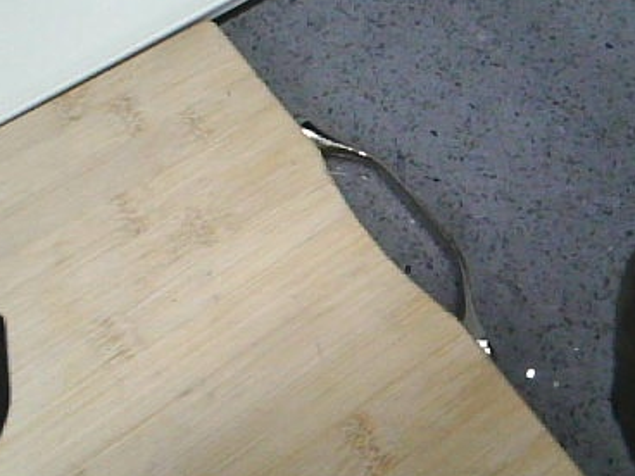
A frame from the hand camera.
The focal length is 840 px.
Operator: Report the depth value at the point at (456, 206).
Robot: 31.7 centimeters, roughly.
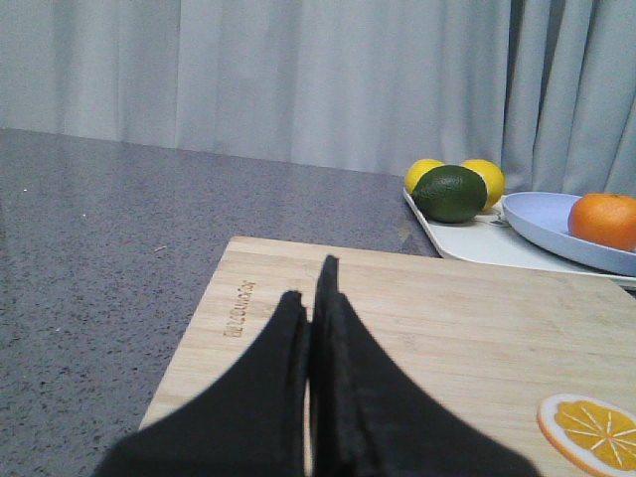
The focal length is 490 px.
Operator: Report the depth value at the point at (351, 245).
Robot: 46.7 centimeters, roughly.
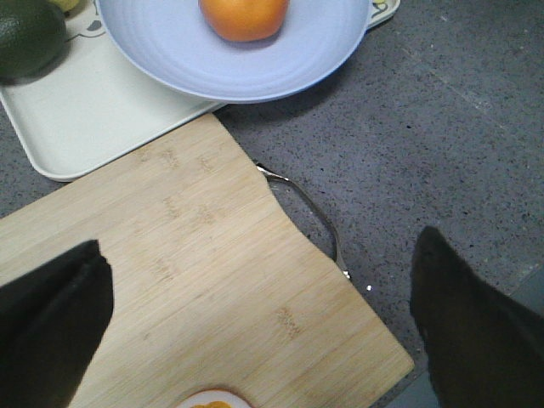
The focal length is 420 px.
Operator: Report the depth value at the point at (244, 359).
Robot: 24.9 centimeters, roughly.
